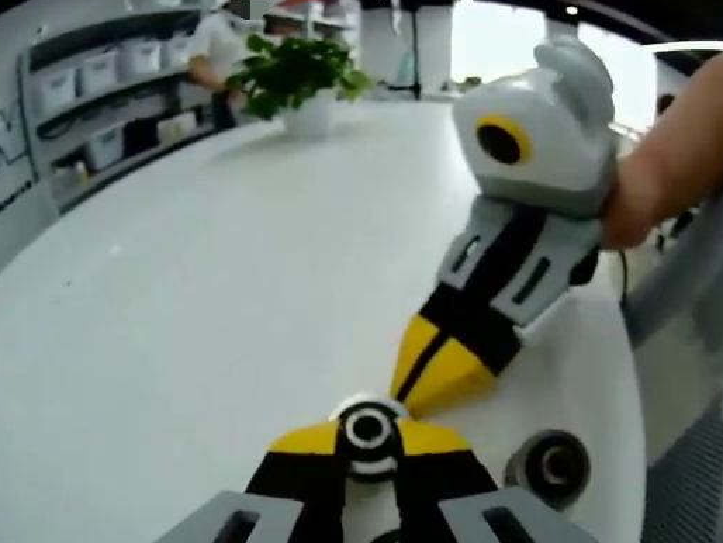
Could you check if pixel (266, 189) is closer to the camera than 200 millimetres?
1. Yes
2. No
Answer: 2
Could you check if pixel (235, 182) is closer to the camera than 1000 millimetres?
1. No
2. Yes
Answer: 2
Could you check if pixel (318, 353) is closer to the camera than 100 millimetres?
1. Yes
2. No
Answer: 2
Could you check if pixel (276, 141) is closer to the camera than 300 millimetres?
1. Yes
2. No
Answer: 2
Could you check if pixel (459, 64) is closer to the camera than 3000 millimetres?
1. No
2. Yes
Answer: 1
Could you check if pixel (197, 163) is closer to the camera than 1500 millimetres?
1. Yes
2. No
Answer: 1
